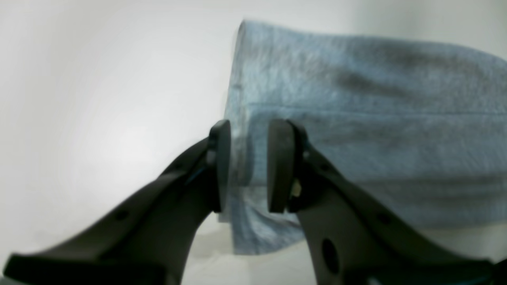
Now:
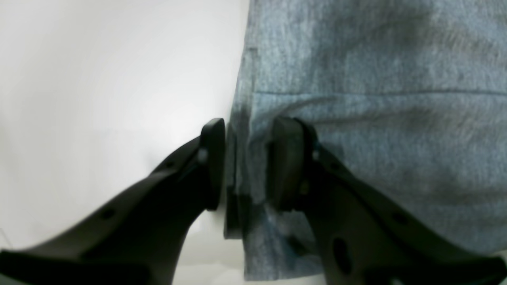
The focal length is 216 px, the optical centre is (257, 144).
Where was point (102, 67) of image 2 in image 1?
out of view
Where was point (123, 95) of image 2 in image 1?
out of view
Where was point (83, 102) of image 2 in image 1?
out of view
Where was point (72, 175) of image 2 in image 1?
out of view
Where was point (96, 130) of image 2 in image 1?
out of view
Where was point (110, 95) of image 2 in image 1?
out of view
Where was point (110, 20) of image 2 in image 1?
out of view
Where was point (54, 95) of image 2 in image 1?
out of view
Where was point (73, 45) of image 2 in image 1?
out of view
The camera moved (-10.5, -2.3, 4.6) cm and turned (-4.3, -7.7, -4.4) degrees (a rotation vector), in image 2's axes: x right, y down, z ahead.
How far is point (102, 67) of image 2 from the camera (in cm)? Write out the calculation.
Same point in image 1: out of view, so can't triangulate
Depth by eye ~ 12.8 cm
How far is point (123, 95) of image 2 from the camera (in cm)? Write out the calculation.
Same point in image 1: out of view, so can't triangulate
Depth by eye ~ 13.1 cm
